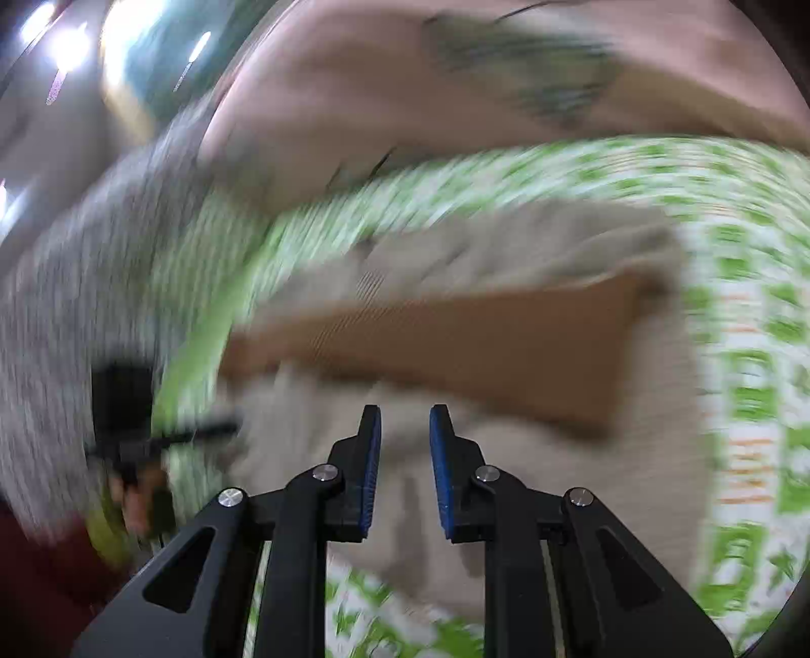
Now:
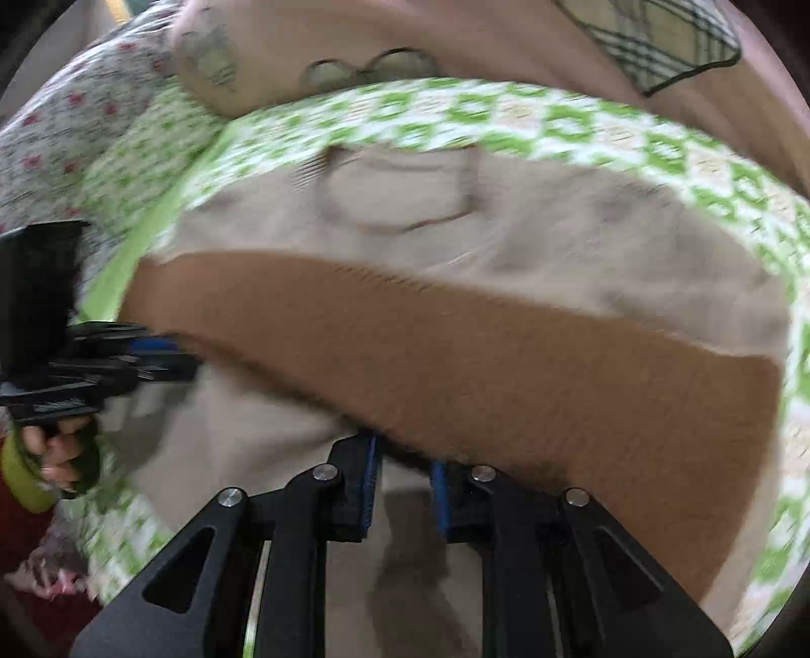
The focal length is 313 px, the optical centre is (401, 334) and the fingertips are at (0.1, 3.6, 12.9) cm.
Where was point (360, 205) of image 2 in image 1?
[396, 266]
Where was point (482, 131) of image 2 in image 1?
[467, 197]
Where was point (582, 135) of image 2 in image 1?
[530, 179]
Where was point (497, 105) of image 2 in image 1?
[474, 174]
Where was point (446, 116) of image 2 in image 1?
[442, 191]
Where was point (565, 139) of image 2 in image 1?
[520, 186]
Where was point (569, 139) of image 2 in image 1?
[522, 185]
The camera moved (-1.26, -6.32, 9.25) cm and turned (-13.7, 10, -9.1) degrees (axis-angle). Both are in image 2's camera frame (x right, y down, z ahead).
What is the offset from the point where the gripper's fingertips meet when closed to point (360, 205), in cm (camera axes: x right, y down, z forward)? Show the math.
Match in image 1: (396, 266)
Lens distortion: too large to triangulate
Depth ≈ 18.8 cm
Right of the camera ≈ -2.6 cm
Down from the camera ≈ -8.3 cm
From the fingertips = (right, down, depth) - fingertips = (-2.6, -8.3, 18.8) - (0.1, 3.6, 12.9) = (-2.7, -11.9, 5.9) cm
Would closing now pinch that exact spot? no
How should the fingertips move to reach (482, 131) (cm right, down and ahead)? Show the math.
Match in image 1: (467, 197)
Lens distortion: too large to triangulate
Depth ≈ 19.6 cm
Right of the camera ≈ 6.2 cm
Down from the camera ≈ -15.5 cm
From the fingertips = (right, down, depth) - fingertips = (6.2, -15.5, 19.6) - (0.1, 3.6, 12.9) = (6.1, -19.1, 6.7) cm
Would closing now pinch that exact spot? no
